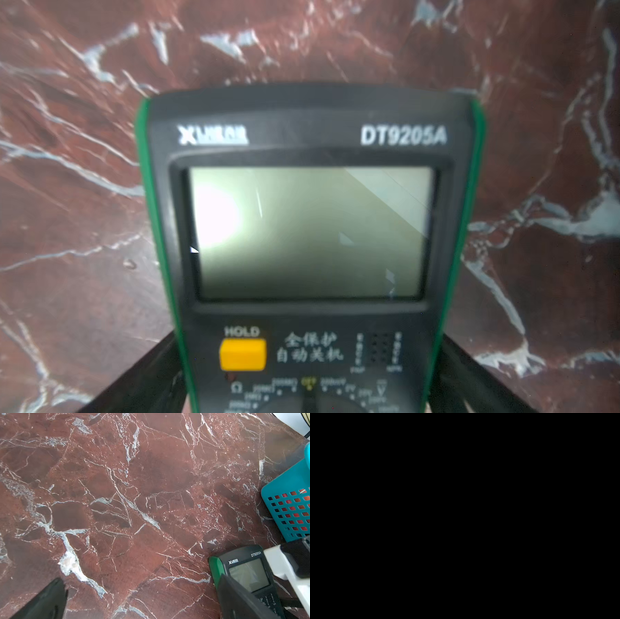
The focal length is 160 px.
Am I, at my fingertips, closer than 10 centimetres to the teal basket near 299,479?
no
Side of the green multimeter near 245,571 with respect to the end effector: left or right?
I'm going with right.
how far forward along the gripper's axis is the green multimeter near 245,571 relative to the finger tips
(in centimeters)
8.5 centimetres ahead.
